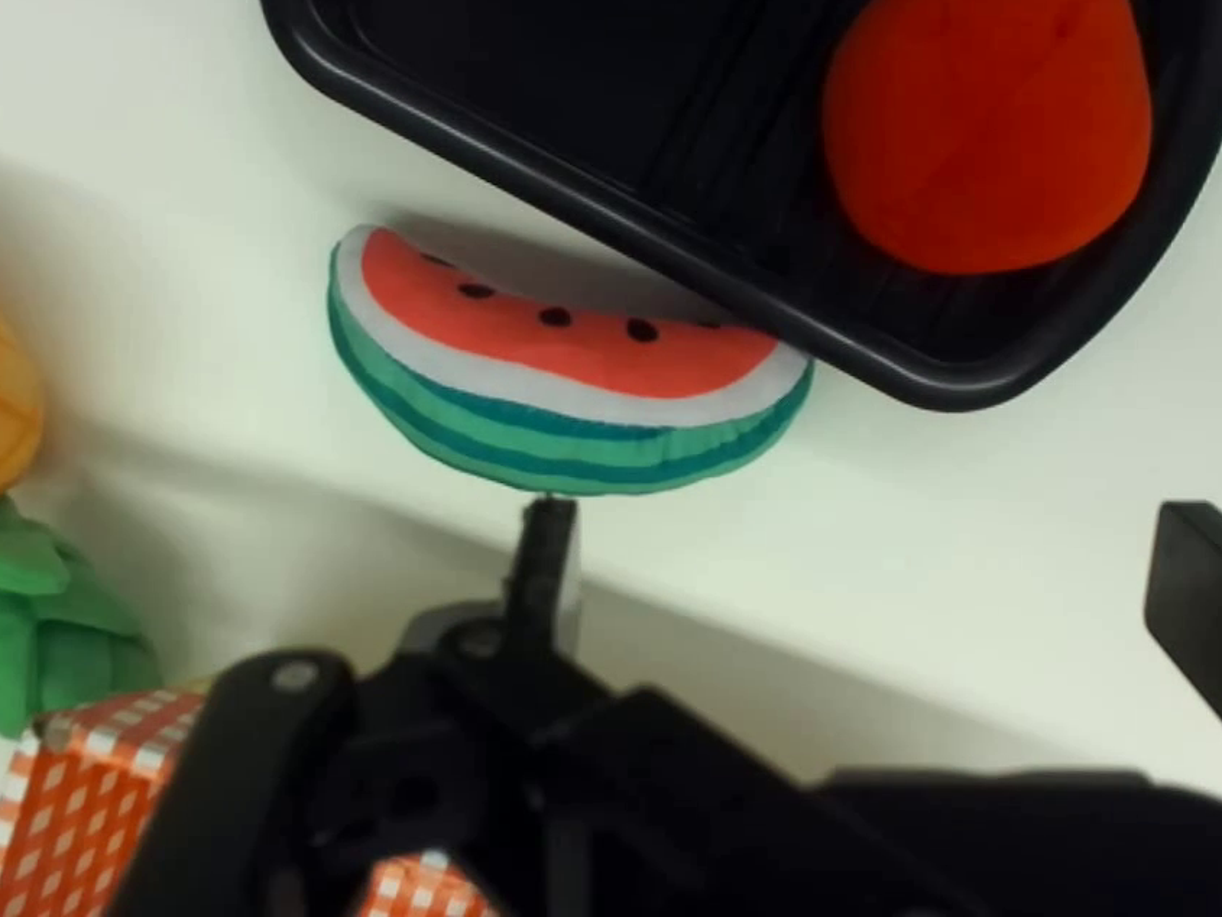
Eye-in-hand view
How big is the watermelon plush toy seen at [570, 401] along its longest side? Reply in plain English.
Probably 11.7 cm.

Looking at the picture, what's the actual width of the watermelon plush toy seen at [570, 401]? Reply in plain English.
4.7 cm

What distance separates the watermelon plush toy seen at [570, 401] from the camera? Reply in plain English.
Looks like 25.2 cm.

